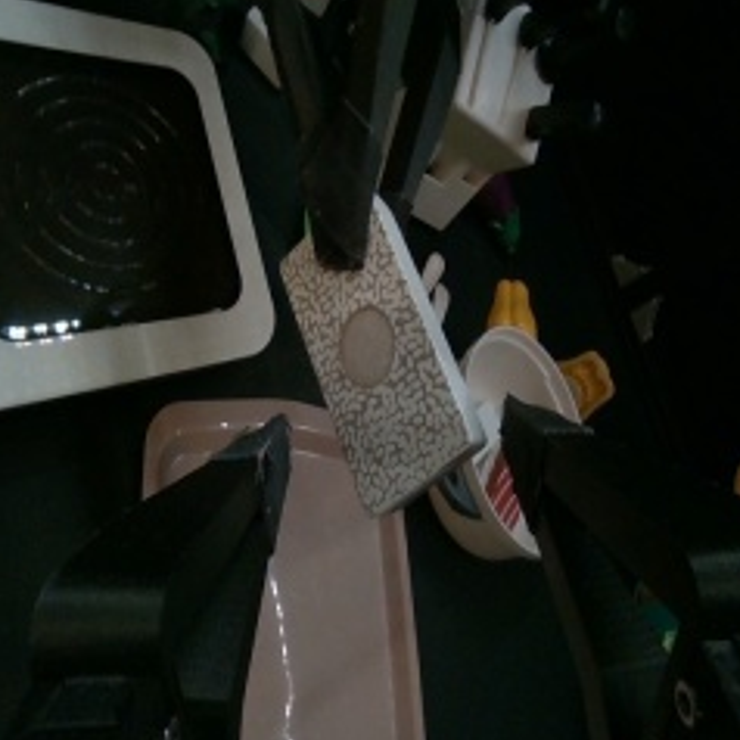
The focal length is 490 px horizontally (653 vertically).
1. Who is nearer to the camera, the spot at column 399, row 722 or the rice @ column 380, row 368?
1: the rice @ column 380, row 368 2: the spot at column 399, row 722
1
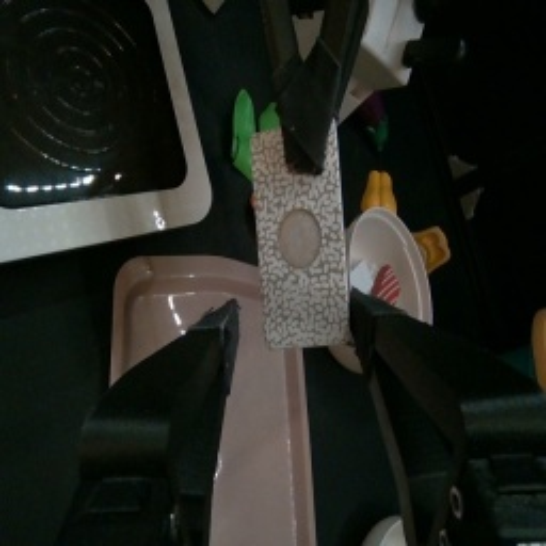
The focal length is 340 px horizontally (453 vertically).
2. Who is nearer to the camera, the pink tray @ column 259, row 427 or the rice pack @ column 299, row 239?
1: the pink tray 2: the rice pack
2
